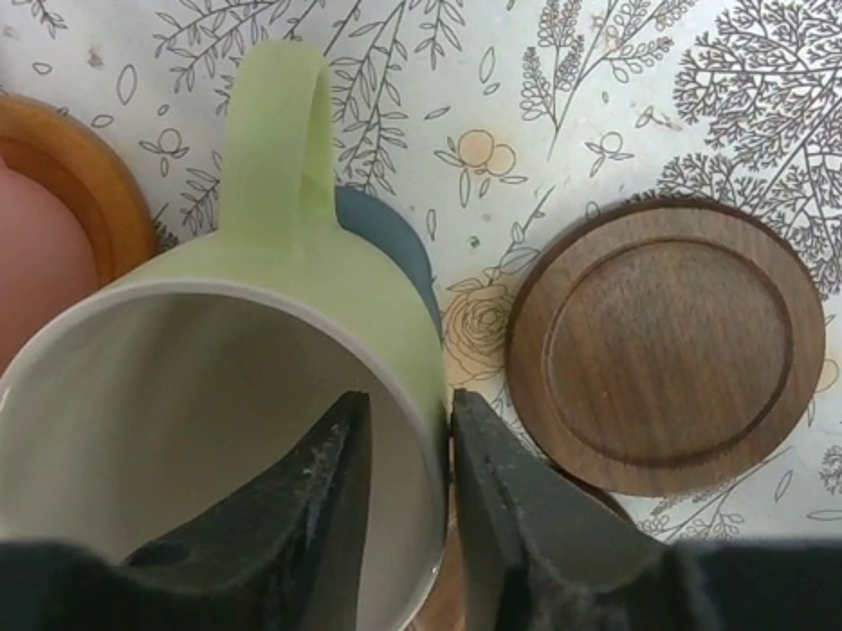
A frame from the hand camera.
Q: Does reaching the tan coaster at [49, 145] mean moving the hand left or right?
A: left
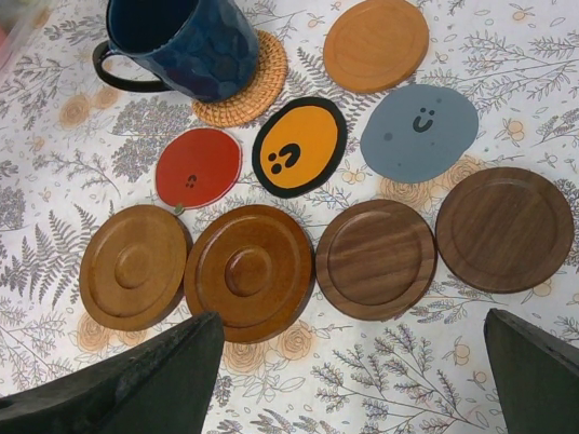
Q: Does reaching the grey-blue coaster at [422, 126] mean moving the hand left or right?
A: right
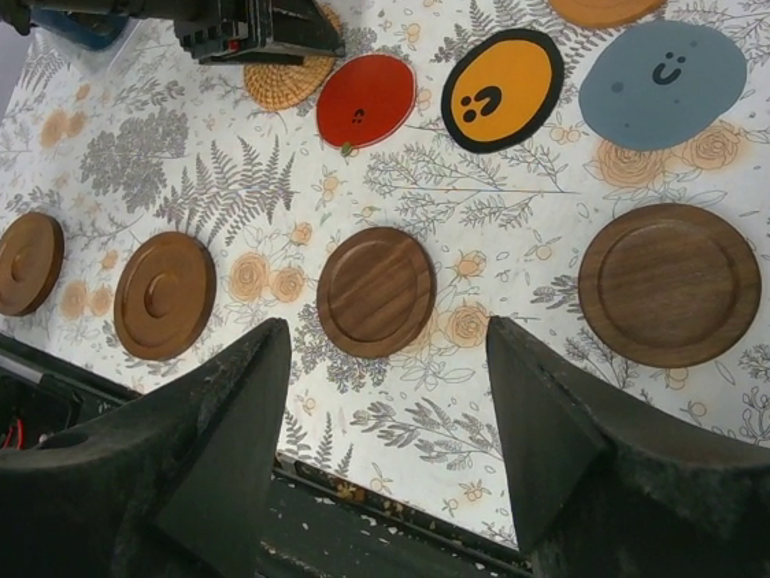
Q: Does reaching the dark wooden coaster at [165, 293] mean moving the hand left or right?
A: left
